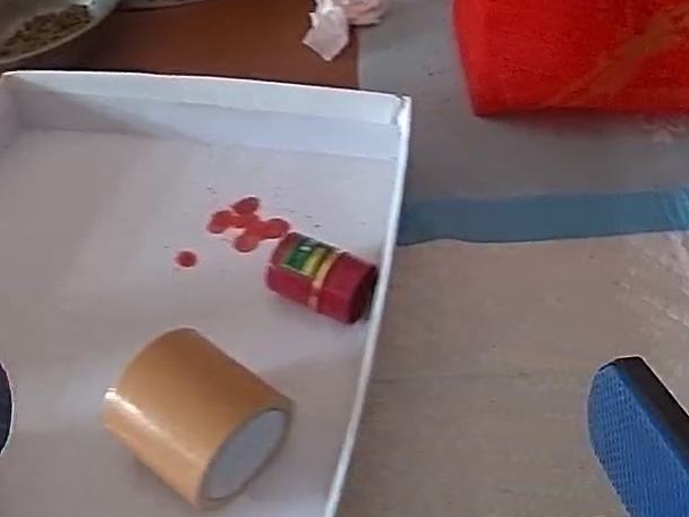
Operator: If tape were laid horizontally from the left edge of the picture, which would it reach only using more tape, the red bottle at 320,278 or the tape roll?
Robot: The red bottle.
Operator: In a mirrored, selfie-style preview of this shot, which way from the red bottle at 320,278 is the tape roll: left or right?
Robot: Right.
